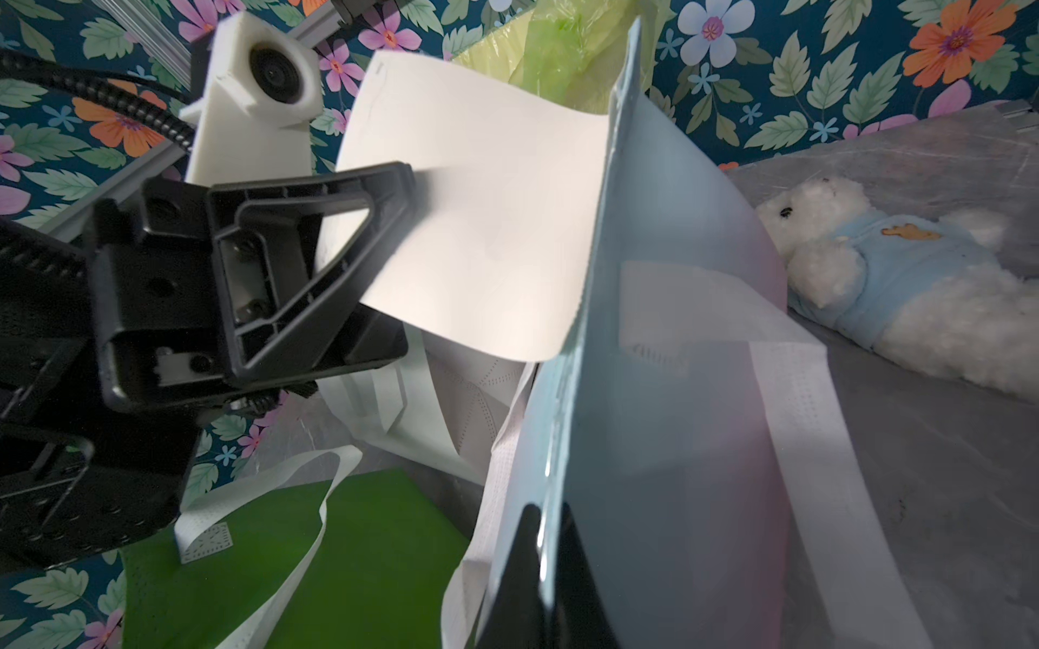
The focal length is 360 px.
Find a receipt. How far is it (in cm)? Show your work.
Position in the image: (495, 224)
Edge pixels: (423, 329), (508, 85)
Apparent size = √((508 − 423)² + (329 − 85)²) = 258 px
Actual size ≈ 7.7 cm
Depth = focal length × actual size ÷ apparent size = 360 × 7.7 ÷ 258 = 10.7 cm
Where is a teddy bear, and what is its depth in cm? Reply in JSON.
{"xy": [877, 269], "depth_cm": 27.4}
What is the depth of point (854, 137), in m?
0.50
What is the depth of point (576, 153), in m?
0.10
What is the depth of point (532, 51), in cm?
21.3
